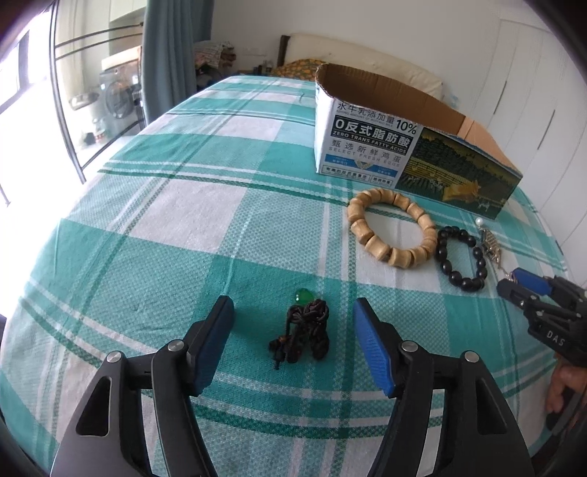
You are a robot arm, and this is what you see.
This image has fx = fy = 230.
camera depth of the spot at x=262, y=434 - 8 centimeters.
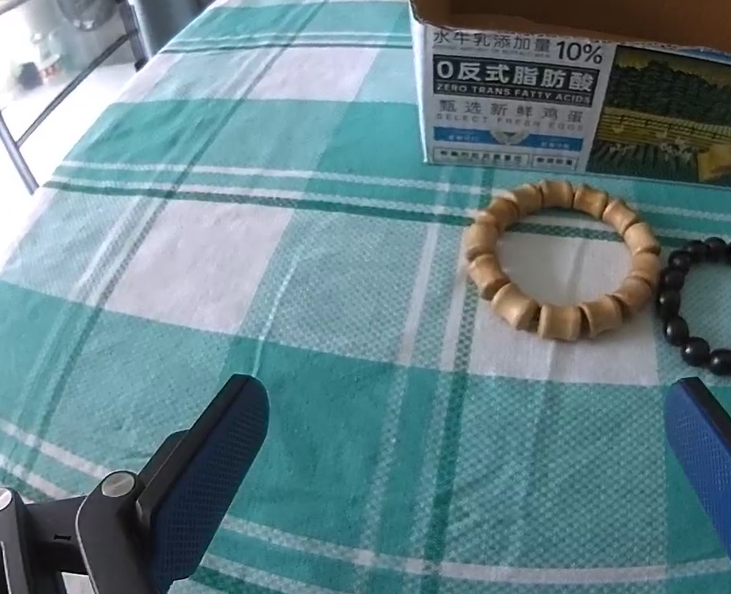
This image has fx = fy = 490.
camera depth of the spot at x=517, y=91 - 20 centimeters.
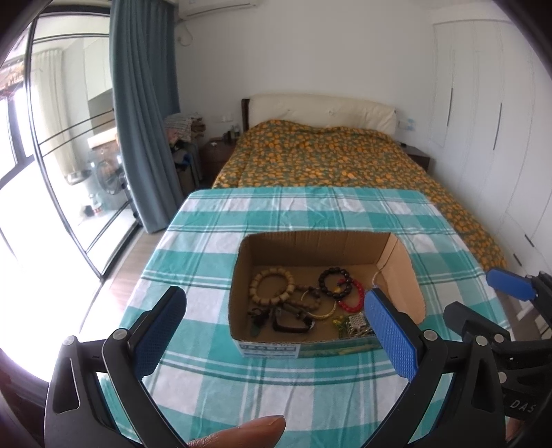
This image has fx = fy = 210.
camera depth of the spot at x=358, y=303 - 35 centimeters.
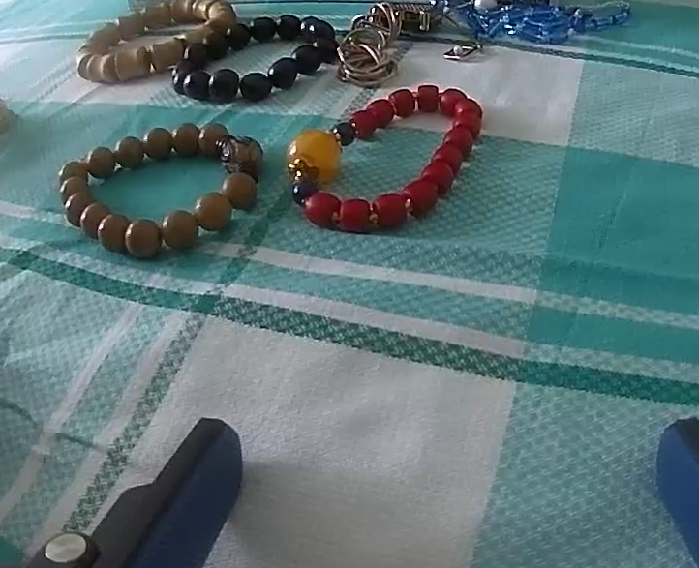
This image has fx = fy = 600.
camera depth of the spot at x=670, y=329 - 13 centimeters.
